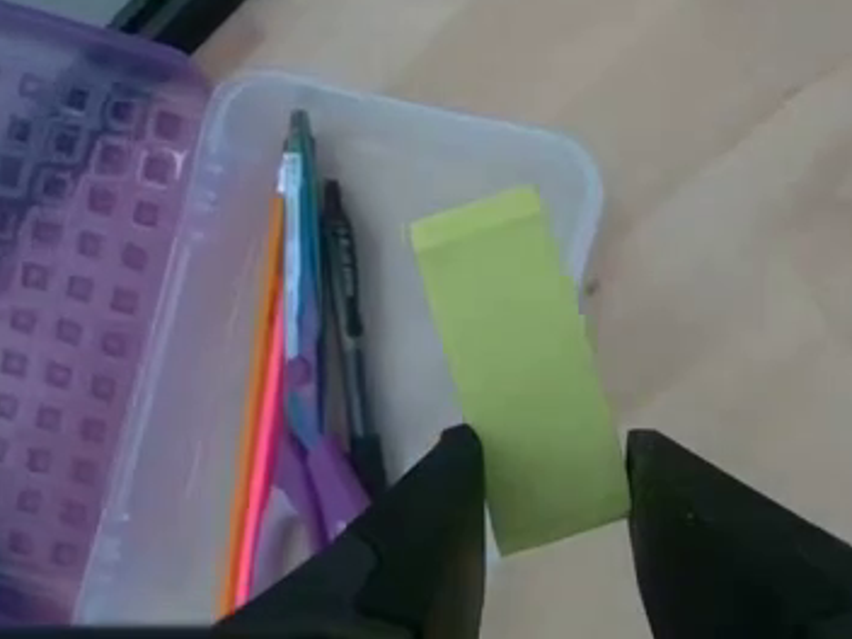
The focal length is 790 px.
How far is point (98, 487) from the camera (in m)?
0.265
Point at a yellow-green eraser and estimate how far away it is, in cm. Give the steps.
Location: (519, 369)
Edge pixels: (475, 202), (572, 537)
Apparent size = sqrt((572 - 475)^2 + (537 - 202)^2) = 349 px
Real size ≈ 4.8 cm
Depth = focal length * real size / apparent size = 790 * 4.8 / 349 = 10.9 cm
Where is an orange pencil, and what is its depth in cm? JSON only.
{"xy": [250, 424], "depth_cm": 27.0}
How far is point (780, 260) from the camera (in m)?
0.233
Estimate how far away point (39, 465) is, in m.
0.277
